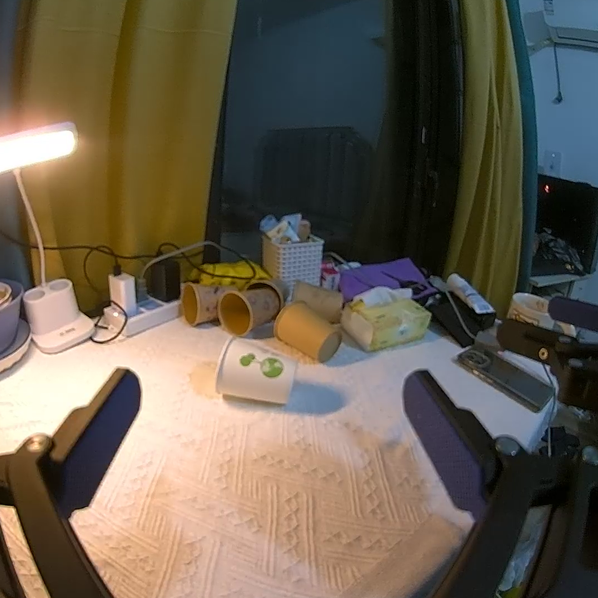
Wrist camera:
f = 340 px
Against the white paper cup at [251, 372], is the tissue box at [403, 321] positioned right or left in this shot?
Right

Is the white paper cup less wide than 0.2 metres? Return a boolean.
True

